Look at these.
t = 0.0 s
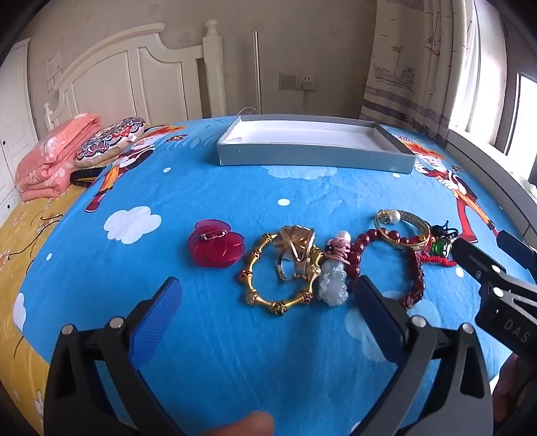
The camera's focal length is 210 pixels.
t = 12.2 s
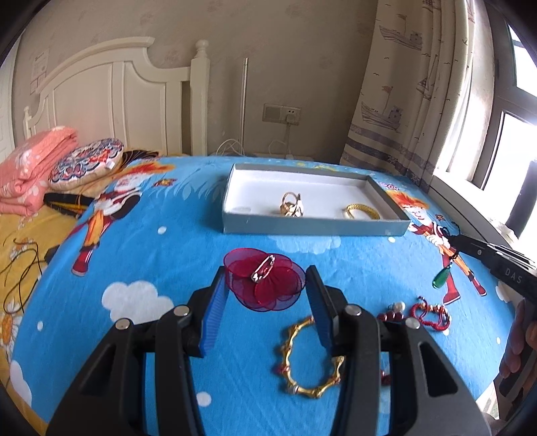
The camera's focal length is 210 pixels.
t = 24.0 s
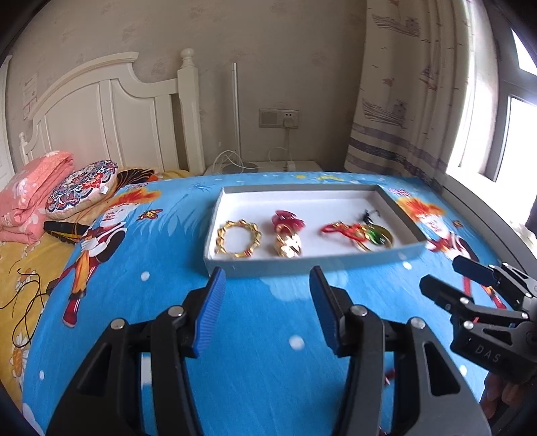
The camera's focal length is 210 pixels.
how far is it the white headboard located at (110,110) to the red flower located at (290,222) 103.6 centimetres
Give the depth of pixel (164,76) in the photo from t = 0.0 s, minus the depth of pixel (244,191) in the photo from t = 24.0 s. 40.0 centimetres
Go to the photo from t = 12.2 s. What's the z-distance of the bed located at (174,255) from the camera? 22.9 centimetres
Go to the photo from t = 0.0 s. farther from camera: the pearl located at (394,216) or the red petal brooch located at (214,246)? the pearl
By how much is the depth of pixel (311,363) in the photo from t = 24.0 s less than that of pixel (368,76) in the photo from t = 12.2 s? 45.0 centimetres
